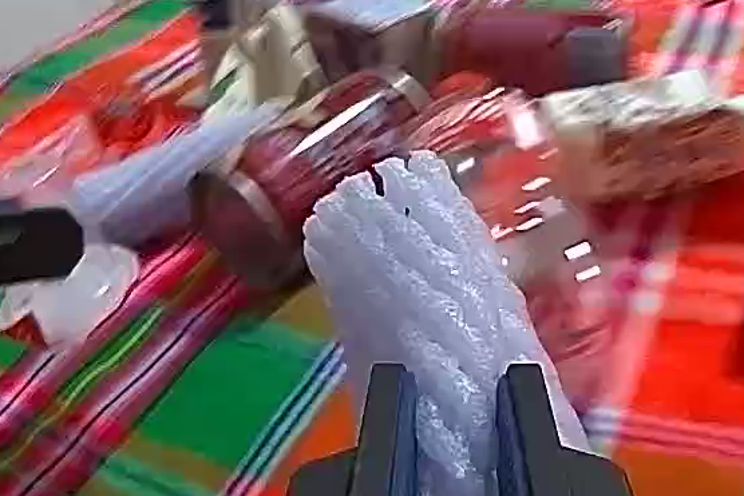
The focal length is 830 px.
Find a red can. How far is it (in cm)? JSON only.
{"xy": [257, 198], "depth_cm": 26.6}
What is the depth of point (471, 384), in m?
0.119
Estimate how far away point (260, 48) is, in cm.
39.5
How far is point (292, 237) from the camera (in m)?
0.270
